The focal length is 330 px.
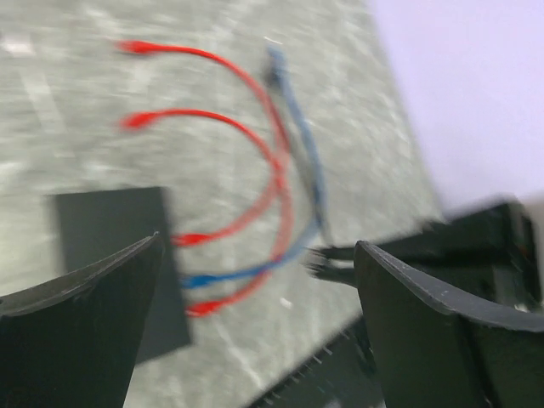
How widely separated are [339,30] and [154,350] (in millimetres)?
581

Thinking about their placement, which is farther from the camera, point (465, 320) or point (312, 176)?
point (312, 176)

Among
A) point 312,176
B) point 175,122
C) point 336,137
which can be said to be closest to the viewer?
point 175,122

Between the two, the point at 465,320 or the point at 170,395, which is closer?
the point at 465,320

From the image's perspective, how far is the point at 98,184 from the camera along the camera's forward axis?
0.320 m

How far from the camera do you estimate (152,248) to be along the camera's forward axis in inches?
5.40

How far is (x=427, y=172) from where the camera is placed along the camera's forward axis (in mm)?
674

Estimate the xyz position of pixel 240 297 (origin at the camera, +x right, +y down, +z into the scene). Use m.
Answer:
(-0.035, 0.105, 0.383)

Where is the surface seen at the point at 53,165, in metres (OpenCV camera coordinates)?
(-0.198, -0.037, 0.301)

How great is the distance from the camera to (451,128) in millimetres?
649

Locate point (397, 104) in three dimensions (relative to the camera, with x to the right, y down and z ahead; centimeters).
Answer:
(25.0, -20.0, 65.5)

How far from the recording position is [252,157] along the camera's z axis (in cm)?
43.0

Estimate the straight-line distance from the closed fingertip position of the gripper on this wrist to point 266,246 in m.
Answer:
0.270

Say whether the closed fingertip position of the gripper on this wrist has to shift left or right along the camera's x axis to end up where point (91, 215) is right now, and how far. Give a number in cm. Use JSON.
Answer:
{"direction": "left", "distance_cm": 15.0}

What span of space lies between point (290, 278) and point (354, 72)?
0.390m

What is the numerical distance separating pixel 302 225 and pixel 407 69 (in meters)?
0.445

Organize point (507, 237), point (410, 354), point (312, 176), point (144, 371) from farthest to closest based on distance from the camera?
1. point (312, 176)
2. point (144, 371)
3. point (507, 237)
4. point (410, 354)

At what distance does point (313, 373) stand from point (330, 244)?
0.563 ft

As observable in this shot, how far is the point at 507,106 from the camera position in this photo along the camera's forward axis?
569mm

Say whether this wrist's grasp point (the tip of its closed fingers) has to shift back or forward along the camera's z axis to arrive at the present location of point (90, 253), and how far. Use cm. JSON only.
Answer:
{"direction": "forward", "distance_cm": 13.2}

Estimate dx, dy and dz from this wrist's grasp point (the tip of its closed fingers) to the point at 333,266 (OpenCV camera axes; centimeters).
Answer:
(5.1, 2.5, 8.8)

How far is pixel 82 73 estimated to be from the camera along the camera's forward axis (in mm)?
330

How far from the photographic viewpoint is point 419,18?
2.057 feet

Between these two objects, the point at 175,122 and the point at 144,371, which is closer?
the point at 144,371

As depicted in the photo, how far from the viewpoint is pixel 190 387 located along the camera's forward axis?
1.096 feet

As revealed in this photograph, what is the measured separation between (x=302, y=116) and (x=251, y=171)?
13.5 centimetres

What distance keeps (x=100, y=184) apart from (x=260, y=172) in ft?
0.624
